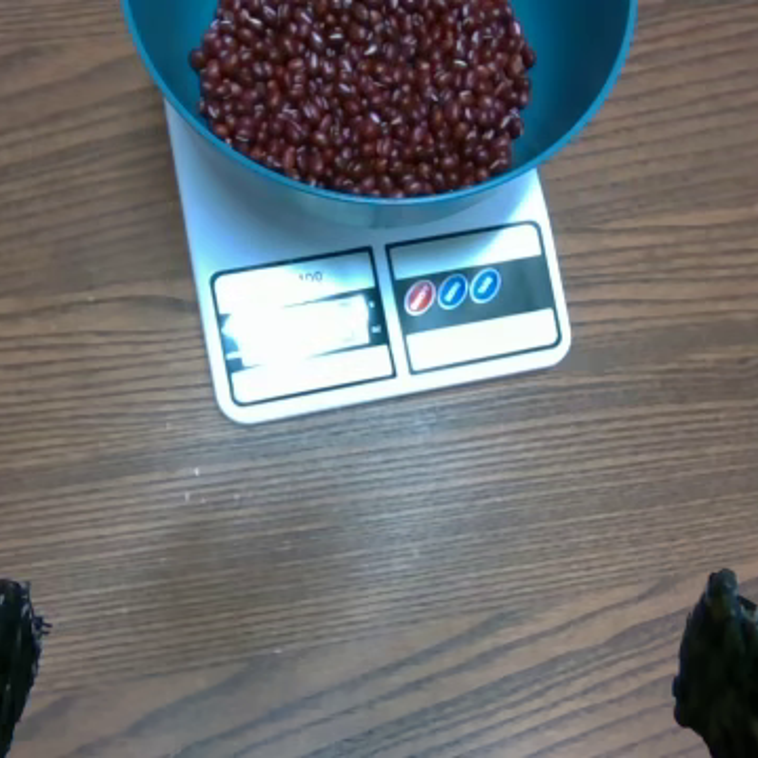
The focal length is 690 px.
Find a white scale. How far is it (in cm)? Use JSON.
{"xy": [356, 316], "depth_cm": 28.6}
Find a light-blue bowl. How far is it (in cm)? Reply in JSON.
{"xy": [575, 30], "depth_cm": 25.1}
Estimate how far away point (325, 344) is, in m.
0.284
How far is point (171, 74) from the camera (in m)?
0.234
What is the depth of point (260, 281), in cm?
28.3
